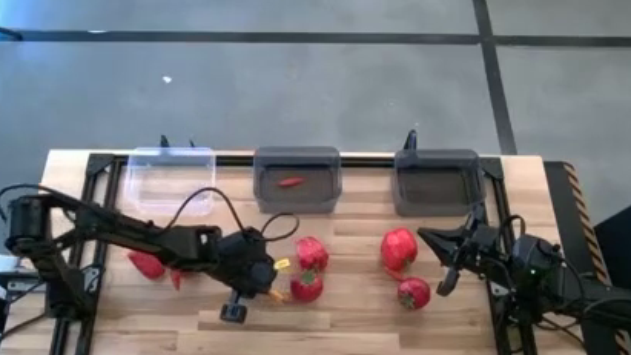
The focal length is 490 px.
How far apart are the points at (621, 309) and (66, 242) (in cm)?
91.8
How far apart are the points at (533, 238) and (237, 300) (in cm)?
54.4
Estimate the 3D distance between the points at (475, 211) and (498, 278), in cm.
13.0
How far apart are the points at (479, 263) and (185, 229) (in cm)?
50.6
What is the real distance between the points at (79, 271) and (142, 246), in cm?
21.4
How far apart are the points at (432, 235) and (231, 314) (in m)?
0.409
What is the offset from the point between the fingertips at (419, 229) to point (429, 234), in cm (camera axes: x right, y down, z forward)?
1.3, 0.9, -1.3
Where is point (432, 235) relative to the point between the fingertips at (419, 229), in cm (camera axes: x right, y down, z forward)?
1.8, 1.2, -1.6
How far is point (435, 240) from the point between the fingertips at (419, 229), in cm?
3.7
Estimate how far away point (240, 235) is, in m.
0.845
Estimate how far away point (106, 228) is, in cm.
72.1
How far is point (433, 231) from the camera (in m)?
0.911
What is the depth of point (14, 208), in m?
0.692
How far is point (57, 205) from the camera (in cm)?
73.8
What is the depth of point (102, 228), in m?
0.713
